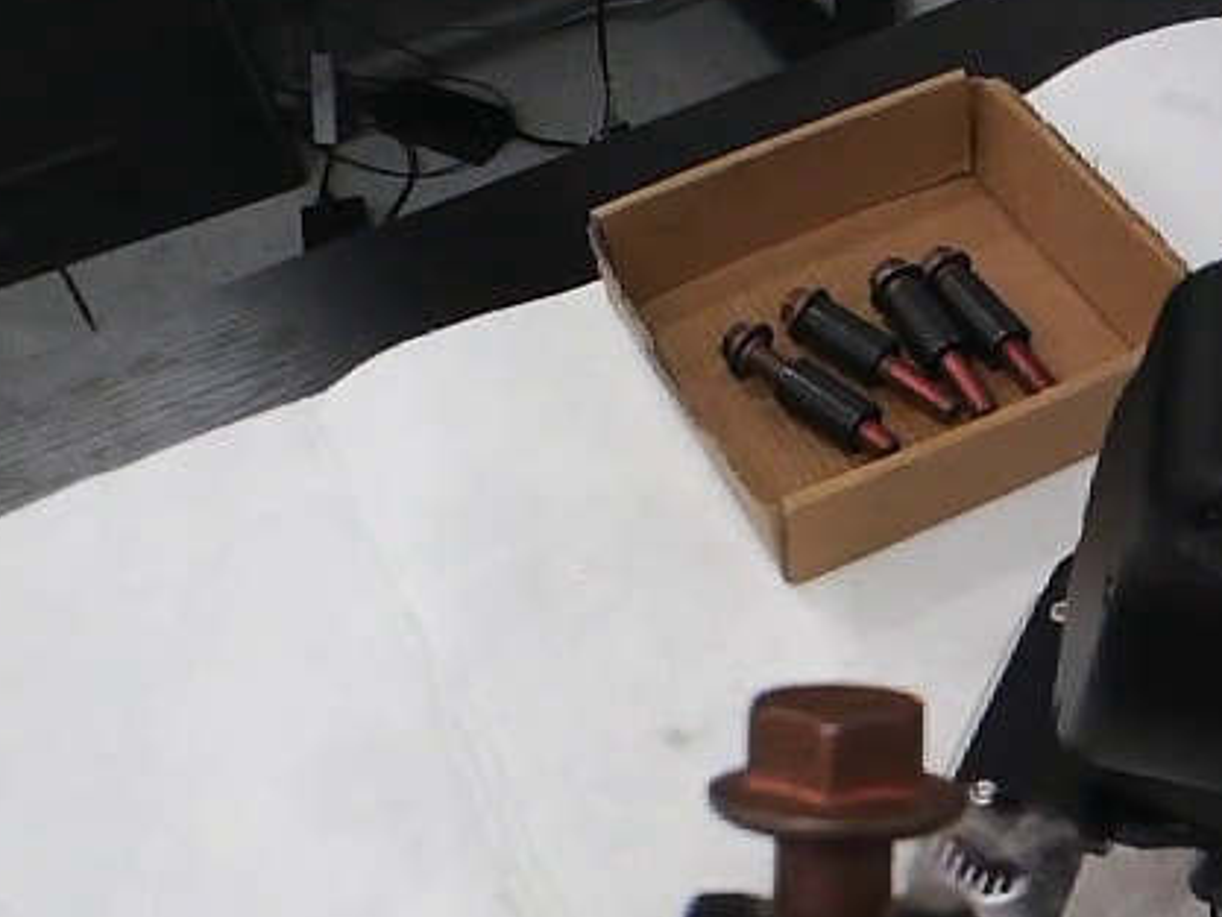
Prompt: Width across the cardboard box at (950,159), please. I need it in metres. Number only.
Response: 0.162

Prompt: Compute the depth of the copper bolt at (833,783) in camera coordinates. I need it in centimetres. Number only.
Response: 10.6

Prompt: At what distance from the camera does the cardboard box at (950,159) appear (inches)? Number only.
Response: 21.5

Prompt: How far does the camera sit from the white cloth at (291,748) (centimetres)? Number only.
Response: 42.4

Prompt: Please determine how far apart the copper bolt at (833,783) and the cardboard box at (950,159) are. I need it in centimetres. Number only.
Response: 47.7

